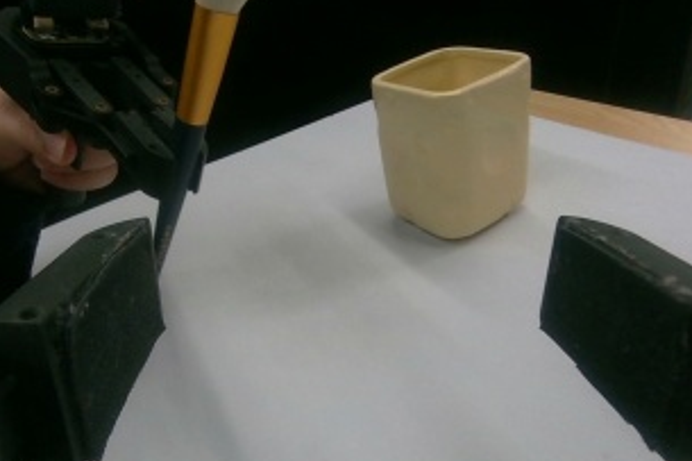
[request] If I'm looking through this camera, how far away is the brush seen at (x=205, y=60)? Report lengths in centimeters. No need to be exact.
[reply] The z-distance from the camera to the brush seen at (x=205, y=60) is 18 centimeters.
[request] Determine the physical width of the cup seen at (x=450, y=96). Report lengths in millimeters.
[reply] To grasp the cup seen at (x=450, y=96), the gripper must open about 98 millimeters.
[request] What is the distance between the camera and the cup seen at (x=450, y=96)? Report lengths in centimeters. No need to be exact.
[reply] From the lens, the cup seen at (x=450, y=96) is about 29 centimeters away.
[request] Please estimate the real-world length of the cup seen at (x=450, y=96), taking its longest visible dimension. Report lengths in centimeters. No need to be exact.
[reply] Tip to tip, the cup seen at (x=450, y=96) measures about 14 centimeters.
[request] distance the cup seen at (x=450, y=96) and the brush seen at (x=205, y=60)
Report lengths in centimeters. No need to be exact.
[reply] The cup seen at (x=450, y=96) and the brush seen at (x=205, y=60) sit about 16 centimeters from each other.
